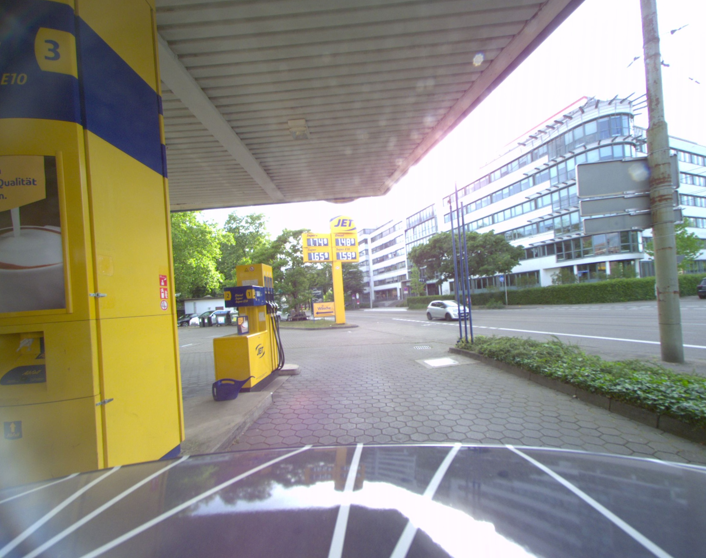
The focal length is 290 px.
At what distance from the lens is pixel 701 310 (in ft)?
49.6

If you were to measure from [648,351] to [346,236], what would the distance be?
1696cm

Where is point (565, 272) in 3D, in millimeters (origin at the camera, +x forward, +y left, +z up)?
(31704, -23686, 687)

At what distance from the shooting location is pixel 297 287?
2477 centimetres

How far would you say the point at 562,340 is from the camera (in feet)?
33.8

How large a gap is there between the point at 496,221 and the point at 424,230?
1706 cm

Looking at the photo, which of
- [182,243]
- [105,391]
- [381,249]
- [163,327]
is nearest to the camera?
[105,391]

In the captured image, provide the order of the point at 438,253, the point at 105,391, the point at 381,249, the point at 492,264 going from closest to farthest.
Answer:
the point at 105,391 < the point at 492,264 < the point at 438,253 < the point at 381,249

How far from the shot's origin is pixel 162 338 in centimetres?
266

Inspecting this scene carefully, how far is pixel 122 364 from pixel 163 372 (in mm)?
450

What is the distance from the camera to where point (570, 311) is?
20.6 m

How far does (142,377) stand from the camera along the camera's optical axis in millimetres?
2385

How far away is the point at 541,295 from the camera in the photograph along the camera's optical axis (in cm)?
2830

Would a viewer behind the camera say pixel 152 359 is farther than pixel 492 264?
No

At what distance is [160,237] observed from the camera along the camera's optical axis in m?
2.77

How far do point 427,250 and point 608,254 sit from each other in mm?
18962

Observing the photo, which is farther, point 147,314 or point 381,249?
point 381,249

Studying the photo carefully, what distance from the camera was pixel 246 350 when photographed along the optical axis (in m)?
4.58

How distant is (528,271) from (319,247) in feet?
102

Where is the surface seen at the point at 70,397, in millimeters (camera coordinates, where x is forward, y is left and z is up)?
(1821, 1762, -743)

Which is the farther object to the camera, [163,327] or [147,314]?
[163,327]

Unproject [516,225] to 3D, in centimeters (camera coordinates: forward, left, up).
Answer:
(4015, -2265, 734)

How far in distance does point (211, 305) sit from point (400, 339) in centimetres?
3115
